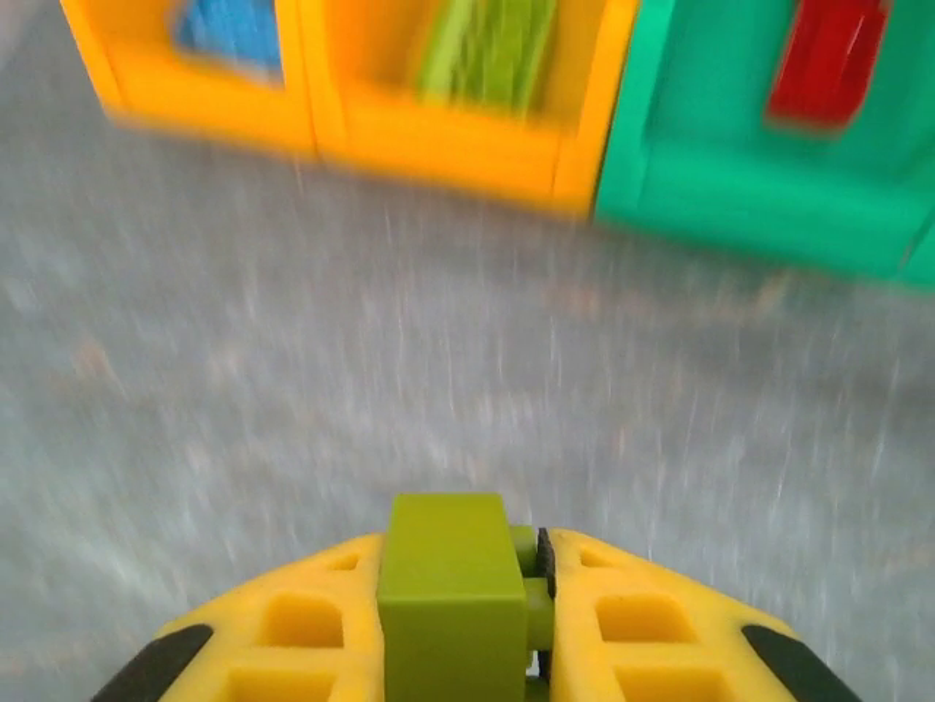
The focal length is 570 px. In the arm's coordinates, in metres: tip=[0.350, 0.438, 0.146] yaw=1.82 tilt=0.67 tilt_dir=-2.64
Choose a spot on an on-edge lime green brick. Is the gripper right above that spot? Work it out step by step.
On-edge lime green brick: at (449, 588)
Where the gripper would land: (475, 561)
Error right in the picture ≈ 0.001 m
Error up in the picture ≈ 0.001 m
Picture right, in the arm's axes = (cos(yaw), sin(yaw)) = (cos(1.82), sin(1.82)) = (-0.247, 0.969)
Picture up, in the arm's axes = (-sin(yaw), cos(yaw)) = (-0.969, -0.247)
Move = error right × picture right + error up × picture up = 0.001 × (-0.247, 0.969) + 0.001 × (-0.969, -0.247) = (-0.001, 0.001) m
Target = tip + move = (0.350, 0.438) + (-0.001, 0.001) = (0.349, 0.439) m
Distance to move = √((-0.001)² + 0.001²) = 0.001 m
Lined up (within 0.02 m)? 0.001 < 0.02, so yes
